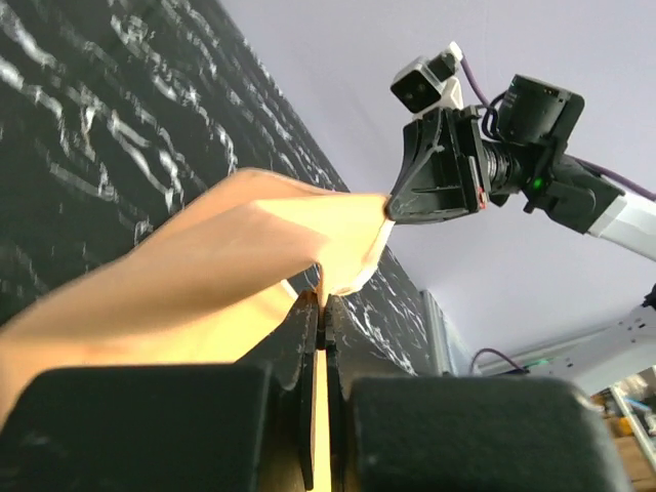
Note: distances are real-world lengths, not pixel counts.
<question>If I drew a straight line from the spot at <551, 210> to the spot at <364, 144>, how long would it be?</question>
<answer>About 35.8 cm, straight-line.</answer>
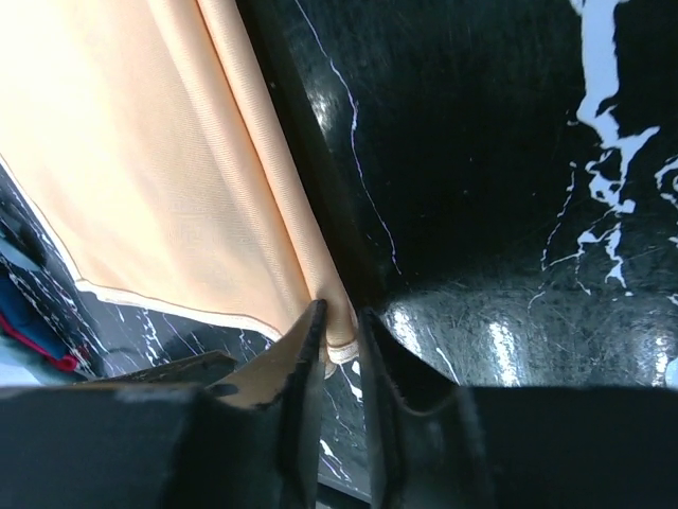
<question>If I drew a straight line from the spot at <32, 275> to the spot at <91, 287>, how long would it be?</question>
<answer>About 17.0 cm, straight-line.</answer>
